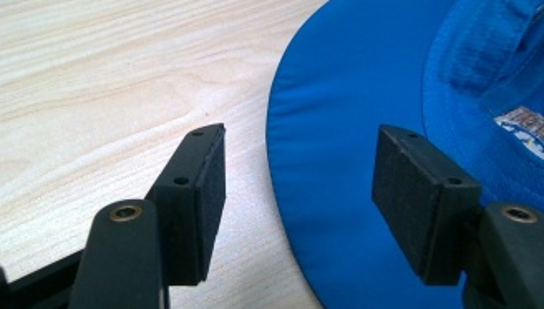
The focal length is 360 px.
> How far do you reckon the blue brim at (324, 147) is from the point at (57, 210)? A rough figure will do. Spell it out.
Eleven centimetres
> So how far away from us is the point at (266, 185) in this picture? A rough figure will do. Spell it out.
Fifteen centimetres
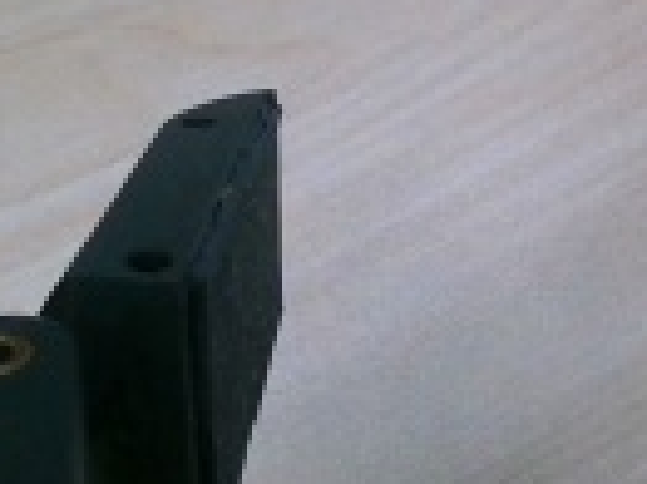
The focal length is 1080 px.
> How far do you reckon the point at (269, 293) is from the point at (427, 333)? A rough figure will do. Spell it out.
Five centimetres
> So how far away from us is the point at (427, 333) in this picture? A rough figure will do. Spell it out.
Fifteen centimetres
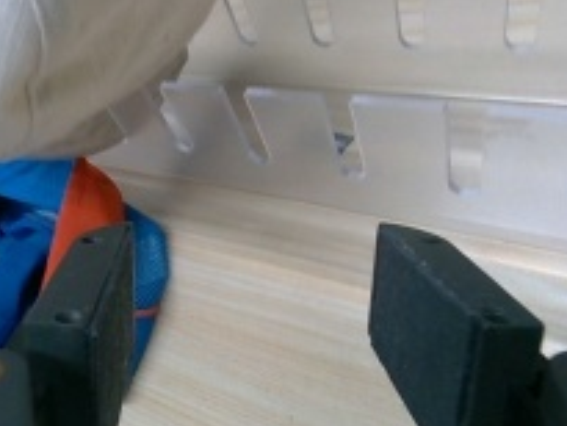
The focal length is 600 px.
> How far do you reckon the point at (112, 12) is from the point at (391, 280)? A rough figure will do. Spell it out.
Eleven centimetres
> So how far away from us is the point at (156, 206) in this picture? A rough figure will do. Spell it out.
Twenty-nine centimetres
